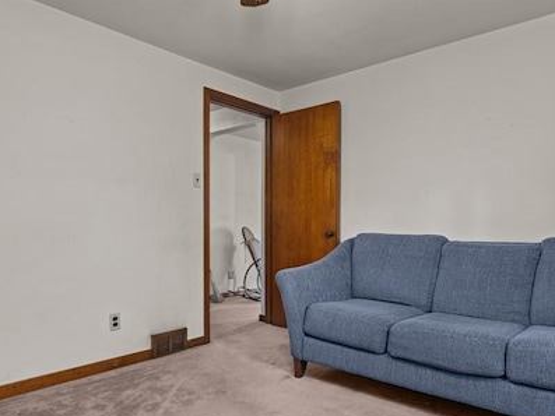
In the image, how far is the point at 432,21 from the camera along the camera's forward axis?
2.77 meters

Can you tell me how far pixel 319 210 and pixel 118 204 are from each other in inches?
65.4

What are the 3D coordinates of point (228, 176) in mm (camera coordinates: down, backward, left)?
(-439, -6164, 679)

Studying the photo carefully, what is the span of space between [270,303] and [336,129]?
1810 mm

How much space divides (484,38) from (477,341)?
2.13 m

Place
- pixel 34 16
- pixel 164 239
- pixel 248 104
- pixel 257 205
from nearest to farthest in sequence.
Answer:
1. pixel 34 16
2. pixel 164 239
3. pixel 248 104
4. pixel 257 205

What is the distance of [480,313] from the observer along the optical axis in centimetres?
237

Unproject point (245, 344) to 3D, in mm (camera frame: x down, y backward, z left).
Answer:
(1134, -3476, 257)

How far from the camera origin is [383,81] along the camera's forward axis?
349 centimetres

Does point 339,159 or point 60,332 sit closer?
point 60,332

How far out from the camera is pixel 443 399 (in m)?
2.29

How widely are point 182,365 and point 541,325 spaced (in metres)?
2.29

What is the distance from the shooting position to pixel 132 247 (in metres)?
3.11

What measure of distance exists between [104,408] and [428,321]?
1790mm

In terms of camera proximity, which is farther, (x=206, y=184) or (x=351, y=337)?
(x=206, y=184)

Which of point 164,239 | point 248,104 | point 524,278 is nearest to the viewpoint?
point 524,278

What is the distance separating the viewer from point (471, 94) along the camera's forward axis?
295 centimetres

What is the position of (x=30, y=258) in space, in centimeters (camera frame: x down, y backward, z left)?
(31, -263, 146)

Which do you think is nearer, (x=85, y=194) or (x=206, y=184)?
(x=85, y=194)

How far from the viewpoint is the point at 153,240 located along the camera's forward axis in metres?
3.24

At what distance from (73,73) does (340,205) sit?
221 centimetres

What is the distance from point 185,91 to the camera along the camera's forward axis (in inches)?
138

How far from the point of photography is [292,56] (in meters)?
3.40
